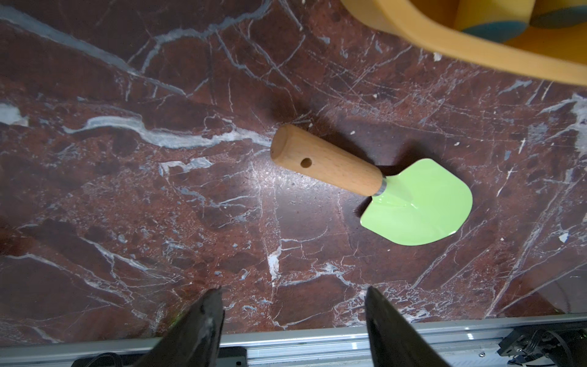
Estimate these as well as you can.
Only counting the approach direction, the shovel @ x=419, y=209 is forward of the fingertip plane by 3.4 in.
With respect to the fingers, the shovel @ x=419, y=209 is located on the right.
